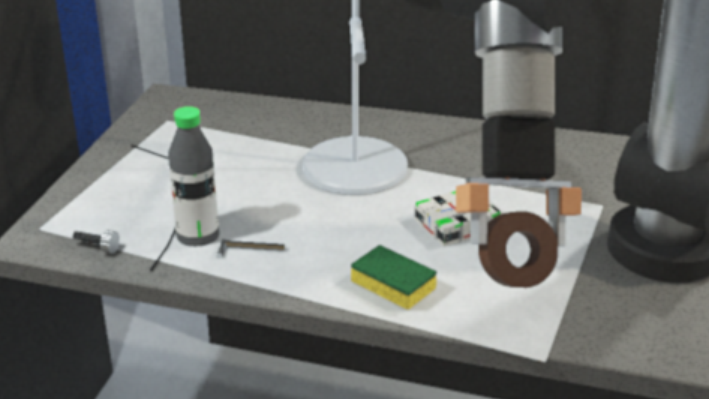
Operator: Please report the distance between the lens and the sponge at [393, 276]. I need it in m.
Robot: 1.162 meters
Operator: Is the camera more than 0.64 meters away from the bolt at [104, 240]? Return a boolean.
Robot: true
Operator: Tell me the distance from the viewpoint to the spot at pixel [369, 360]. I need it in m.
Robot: 2.066 meters
